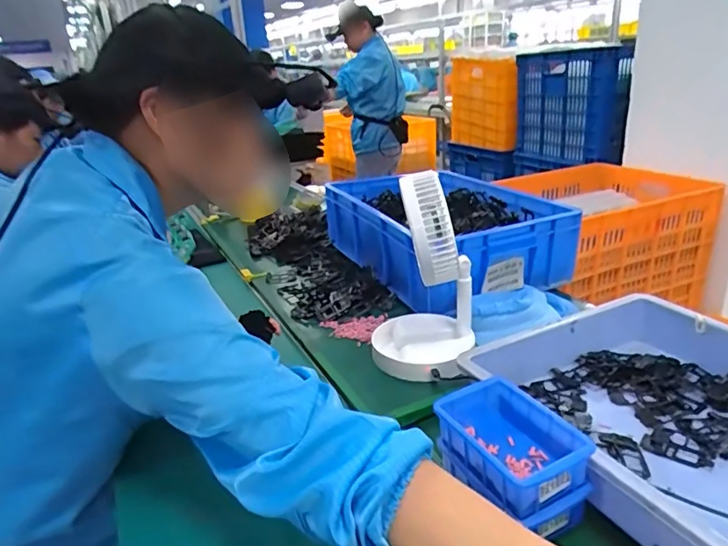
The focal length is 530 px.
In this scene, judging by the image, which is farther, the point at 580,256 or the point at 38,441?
the point at 580,256

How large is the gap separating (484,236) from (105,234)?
574 mm

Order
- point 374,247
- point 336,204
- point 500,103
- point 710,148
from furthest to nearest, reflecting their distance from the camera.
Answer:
point 500,103 > point 710,148 > point 336,204 > point 374,247

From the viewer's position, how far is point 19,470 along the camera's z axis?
58.2cm

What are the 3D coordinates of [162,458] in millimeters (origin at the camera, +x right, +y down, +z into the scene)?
(-242, 223, 635)

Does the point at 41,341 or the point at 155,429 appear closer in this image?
the point at 41,341

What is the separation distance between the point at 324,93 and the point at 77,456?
48.8cm

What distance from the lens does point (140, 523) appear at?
1.993ft

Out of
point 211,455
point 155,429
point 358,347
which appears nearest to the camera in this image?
point 211,455

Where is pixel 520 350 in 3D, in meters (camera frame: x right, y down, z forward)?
(0.221, 0.110, 0.744)

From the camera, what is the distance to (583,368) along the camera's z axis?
764 millimetres

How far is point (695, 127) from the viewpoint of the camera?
5.530 feet

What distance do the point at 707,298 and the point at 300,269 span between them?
46.62 inches

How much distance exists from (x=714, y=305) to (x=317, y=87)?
1.447 meters

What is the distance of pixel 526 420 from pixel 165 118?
0.517m

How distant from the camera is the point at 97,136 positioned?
58.3cm

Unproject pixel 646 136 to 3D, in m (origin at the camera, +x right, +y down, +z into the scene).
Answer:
(0.909, -0.439, 1.687)

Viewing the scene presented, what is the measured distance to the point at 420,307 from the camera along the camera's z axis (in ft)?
3.011

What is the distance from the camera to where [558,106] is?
1770 mm

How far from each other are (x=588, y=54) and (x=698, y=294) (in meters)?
0.785

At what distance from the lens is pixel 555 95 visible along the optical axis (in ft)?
6.119

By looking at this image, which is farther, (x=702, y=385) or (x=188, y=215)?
(x=188, y=215)

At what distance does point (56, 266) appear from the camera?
52.6cm
